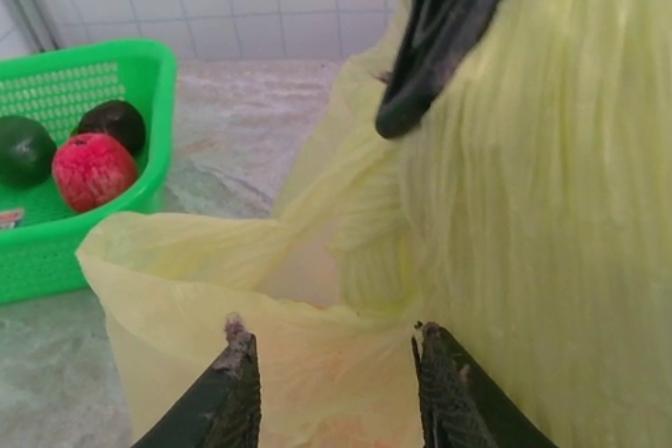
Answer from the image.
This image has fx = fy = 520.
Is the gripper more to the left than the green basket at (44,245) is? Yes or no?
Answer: no
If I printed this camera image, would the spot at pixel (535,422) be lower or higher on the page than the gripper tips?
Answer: lower
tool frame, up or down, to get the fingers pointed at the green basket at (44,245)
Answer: down
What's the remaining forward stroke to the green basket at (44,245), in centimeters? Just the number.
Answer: 21.5
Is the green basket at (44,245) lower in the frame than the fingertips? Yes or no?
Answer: no
